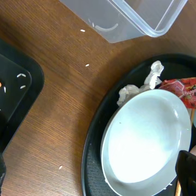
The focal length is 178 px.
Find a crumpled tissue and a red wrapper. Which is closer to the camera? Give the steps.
Crumpled tissue: pixel (152, 79), depth ≈ 27.4 cm
Red wrapper: pixel (191, 91), depth ≈ 32.4 cm
Comparison: 27.4 < 32.4
Closer: crumpled tissue
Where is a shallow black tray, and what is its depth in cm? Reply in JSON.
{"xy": [16, 102], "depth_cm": 22.5}
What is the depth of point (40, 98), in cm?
24.0
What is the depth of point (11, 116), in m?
0.223
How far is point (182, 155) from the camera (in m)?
0.090
